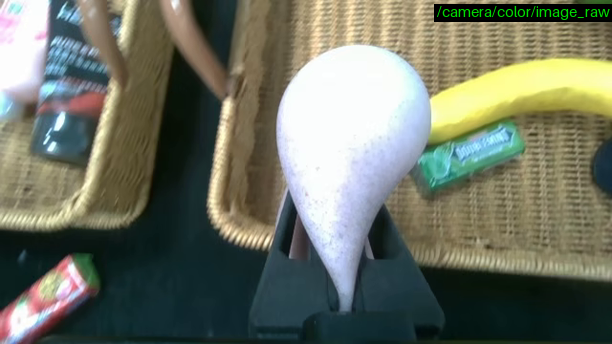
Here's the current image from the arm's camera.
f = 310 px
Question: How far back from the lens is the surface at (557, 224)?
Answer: about 24.1 cm

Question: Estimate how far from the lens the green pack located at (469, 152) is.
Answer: about 23.2 cm

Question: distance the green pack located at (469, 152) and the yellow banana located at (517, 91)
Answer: about 5.4 cm

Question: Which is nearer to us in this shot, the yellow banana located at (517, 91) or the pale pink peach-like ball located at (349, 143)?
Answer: the pale pink peach-like ball

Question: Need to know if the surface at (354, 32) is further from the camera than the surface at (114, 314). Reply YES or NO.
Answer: YES

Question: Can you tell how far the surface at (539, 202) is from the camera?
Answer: about 24.4 cm

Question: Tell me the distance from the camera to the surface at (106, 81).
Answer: about 22.2 cm

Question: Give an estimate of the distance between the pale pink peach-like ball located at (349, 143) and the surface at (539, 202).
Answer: about 24.4 cm

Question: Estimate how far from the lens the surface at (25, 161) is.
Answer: about 24.9 cm

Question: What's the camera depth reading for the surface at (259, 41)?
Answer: about 24.4 cm

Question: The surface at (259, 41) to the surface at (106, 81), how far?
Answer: about 11.6 cm

